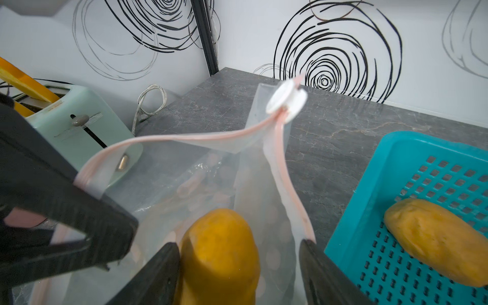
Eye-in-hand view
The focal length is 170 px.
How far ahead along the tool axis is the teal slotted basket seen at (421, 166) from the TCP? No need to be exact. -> 12 centimeters ahead.
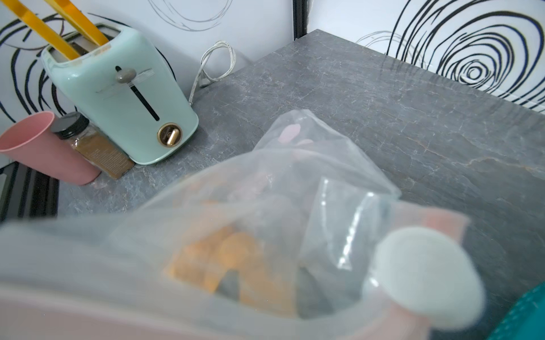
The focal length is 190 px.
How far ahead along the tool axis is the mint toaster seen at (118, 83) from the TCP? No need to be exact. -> 19 centimeters ahead.
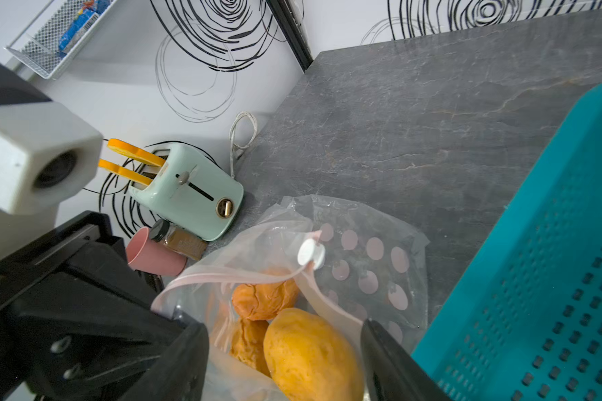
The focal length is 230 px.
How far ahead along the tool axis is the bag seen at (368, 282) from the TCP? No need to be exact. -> 14 centimeters ahead.
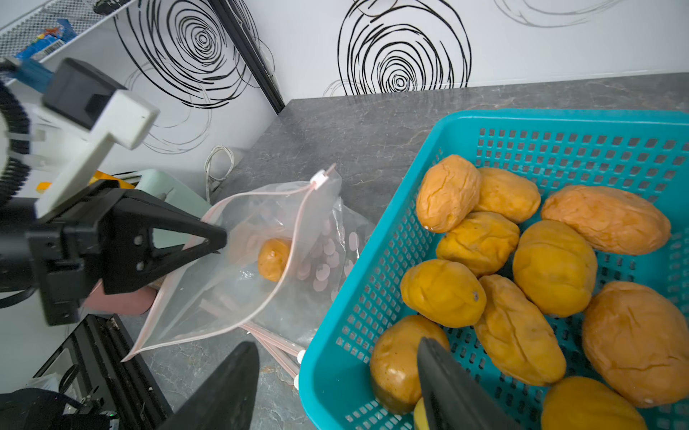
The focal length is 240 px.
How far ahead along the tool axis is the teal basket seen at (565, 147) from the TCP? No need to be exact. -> 20 centimeters ahead.
